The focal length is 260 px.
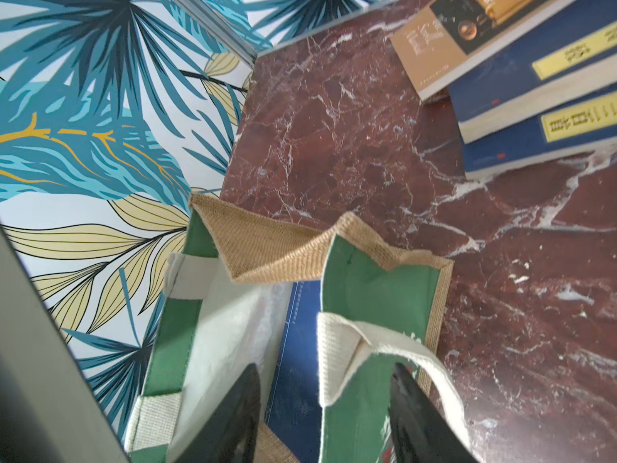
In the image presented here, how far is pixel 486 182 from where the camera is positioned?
0.972 ft

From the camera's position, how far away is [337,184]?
1.419 ft

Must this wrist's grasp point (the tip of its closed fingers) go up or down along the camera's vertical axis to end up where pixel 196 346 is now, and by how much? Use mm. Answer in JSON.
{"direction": "down", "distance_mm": 50}

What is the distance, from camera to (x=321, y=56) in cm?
52.0

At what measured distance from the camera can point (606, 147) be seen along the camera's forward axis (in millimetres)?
235

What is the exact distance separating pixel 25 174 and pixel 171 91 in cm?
30.7

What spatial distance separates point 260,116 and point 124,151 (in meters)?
0.295

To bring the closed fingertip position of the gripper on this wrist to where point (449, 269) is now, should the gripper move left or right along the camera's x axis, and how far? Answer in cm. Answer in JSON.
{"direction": "right", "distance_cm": 16.3}

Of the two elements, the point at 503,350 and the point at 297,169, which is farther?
the point at 297,169

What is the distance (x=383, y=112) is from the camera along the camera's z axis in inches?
15.90

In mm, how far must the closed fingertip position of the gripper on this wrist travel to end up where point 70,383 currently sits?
89

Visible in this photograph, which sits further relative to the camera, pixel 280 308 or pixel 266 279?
pixel 280 308

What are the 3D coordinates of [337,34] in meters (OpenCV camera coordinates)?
(0.058, -0.362, 0.506)

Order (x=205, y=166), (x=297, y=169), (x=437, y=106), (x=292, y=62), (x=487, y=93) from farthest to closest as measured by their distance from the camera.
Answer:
1. (x=205, y=166)
2. (x=292, y=62)
3. (x=297, y=169)
4. (x=437, y=106)
5. (x=487, y=93)

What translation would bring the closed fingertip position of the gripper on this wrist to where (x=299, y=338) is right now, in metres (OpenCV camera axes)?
(-0.016, 0.071, 0.220)

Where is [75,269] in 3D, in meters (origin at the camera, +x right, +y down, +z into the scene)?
(-0.456, 0.069, 0.536)

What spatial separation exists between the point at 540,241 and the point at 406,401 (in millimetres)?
280

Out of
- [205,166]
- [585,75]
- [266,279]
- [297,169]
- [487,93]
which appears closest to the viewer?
[266,279]

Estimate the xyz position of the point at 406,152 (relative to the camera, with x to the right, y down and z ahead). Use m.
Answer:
(0.142, -0.106, 0.366)

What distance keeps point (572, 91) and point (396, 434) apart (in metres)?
0.342

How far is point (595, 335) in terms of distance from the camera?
0.219 metres

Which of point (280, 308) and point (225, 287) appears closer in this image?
point (225, 287)

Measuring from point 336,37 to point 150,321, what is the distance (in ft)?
2.376

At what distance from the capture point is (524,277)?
0.258 m

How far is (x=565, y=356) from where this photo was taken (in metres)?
0.229

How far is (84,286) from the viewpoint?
551 mm

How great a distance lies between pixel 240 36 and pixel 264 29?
0.276ft
